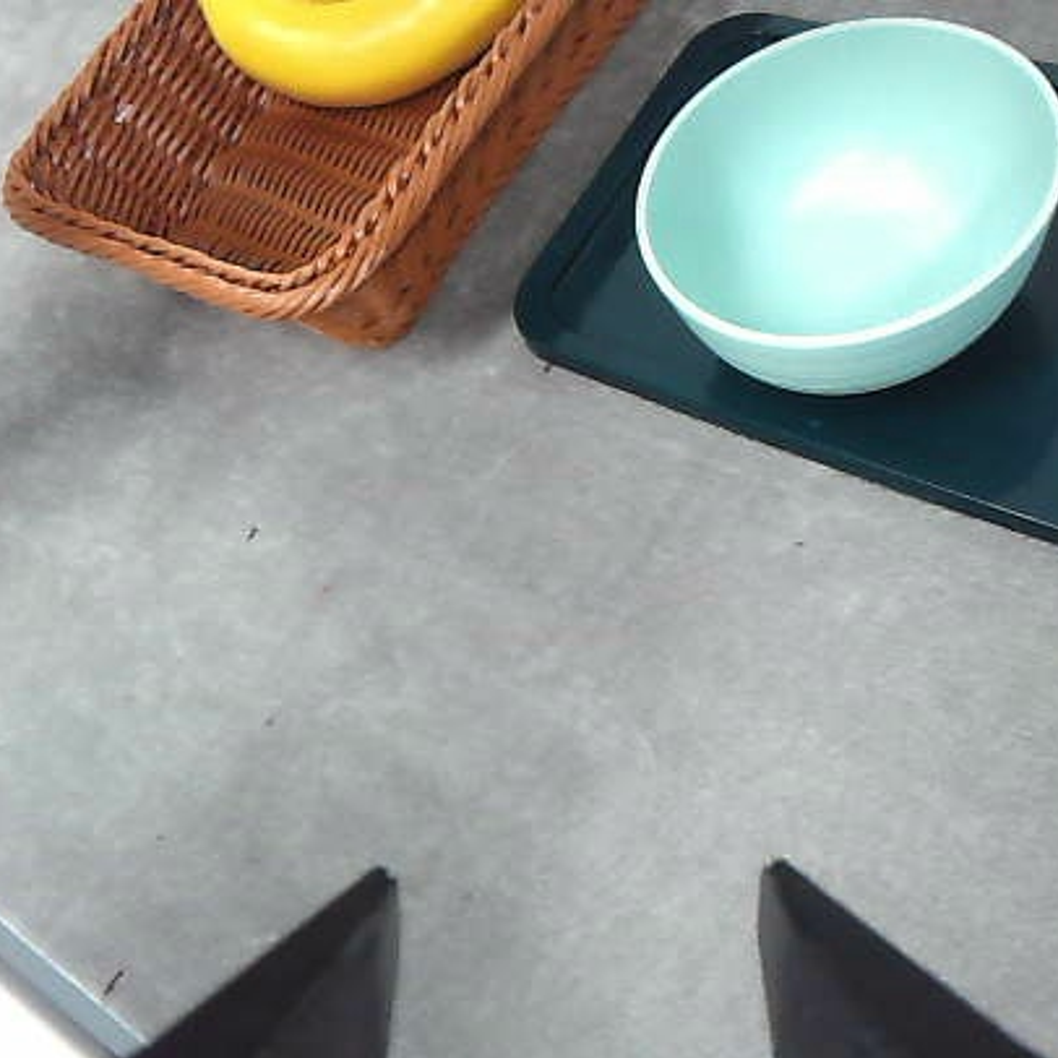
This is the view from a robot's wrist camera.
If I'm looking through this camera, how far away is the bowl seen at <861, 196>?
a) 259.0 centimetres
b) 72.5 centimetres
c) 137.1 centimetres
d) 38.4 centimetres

d

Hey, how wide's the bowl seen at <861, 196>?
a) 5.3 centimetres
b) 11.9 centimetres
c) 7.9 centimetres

b

